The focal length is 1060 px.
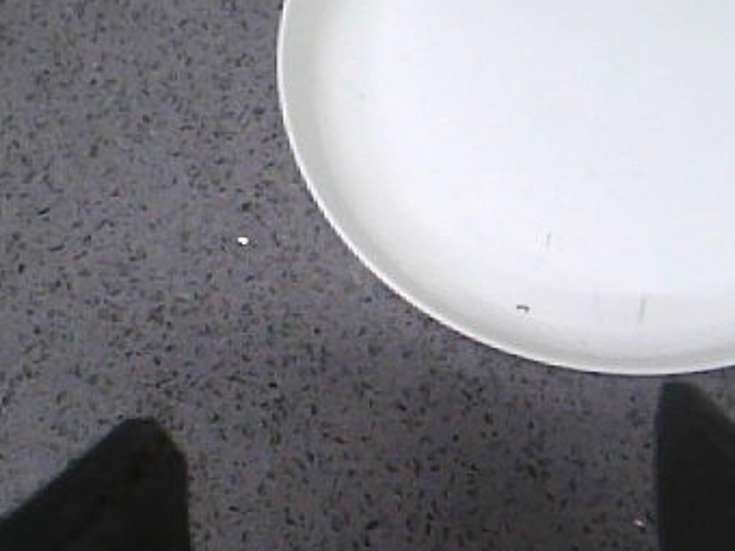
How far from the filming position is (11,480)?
27.6cm

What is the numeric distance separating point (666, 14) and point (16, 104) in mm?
190

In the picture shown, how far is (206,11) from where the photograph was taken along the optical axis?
0.318 metres

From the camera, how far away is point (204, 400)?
27.6cm

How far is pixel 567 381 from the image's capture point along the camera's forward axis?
0.265 m

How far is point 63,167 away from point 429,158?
0.342 feet

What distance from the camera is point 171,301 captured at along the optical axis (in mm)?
287

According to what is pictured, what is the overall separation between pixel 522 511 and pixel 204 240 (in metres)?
0.111

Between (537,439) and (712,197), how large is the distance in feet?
0.261

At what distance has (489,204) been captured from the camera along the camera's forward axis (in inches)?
11.19

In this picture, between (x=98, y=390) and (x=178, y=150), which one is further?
(x=178, y=150)

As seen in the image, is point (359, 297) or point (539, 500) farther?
point (359, 297)

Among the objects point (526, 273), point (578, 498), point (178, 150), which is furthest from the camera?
point (178, 150)

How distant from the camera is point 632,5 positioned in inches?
11.77

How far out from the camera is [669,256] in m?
0.272

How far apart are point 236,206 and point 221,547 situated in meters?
0.091

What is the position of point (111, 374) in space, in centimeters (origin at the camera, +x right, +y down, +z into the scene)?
(-6.7, 2.6, 28.2)

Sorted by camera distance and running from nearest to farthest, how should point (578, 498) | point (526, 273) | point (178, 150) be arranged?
1. point (578, 498)
2. point (526, 273)
3. point (178, 150)

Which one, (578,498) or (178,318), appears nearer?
(578,498)

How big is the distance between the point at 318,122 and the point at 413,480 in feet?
0.323

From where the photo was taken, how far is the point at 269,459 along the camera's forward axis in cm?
26.9

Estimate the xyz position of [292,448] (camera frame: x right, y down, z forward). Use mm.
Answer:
(-19, 43, 269)

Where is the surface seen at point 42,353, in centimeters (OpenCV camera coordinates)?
(-8.6, 2.0, 28.7)
